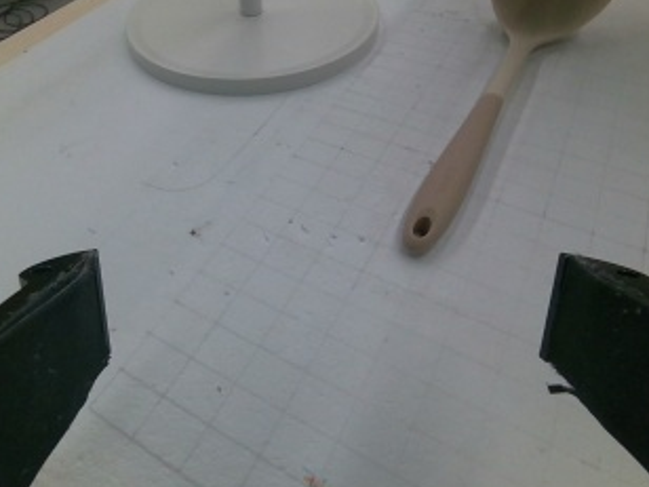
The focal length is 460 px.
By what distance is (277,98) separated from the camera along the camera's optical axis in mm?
323

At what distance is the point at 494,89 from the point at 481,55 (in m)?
0.069

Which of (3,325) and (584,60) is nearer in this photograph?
(3,325)

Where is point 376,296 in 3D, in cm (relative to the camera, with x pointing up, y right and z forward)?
(-2.5, 2.4, 22.2)

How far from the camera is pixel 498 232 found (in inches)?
9.89

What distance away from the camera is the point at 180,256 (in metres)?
0.230

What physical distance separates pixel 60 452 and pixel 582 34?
0.458 m

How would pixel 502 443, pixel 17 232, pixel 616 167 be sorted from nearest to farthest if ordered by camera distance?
1. pixel 502 443
2. pixel 17 232
3. pixel 616 167

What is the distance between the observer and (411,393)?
192mm

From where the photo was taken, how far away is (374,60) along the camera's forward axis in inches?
14.07

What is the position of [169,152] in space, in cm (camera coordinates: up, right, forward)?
(5.8, -9.9, 28.2)

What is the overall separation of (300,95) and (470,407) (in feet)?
0.758

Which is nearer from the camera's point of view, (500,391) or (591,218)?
(500,391)

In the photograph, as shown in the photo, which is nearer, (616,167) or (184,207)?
(184,207)

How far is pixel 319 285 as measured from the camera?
0.734 feet

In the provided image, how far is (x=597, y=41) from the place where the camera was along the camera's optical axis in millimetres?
386

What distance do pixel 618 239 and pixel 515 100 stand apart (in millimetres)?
126

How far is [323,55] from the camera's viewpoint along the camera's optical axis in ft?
1.109

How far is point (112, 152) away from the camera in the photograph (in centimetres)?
28.0

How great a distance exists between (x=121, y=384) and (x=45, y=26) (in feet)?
1.206

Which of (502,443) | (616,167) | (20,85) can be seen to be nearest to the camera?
(502,443)

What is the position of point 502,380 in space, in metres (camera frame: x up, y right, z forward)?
(-0.057, 0.073, 0.199)

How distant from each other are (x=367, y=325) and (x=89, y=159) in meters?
0.202
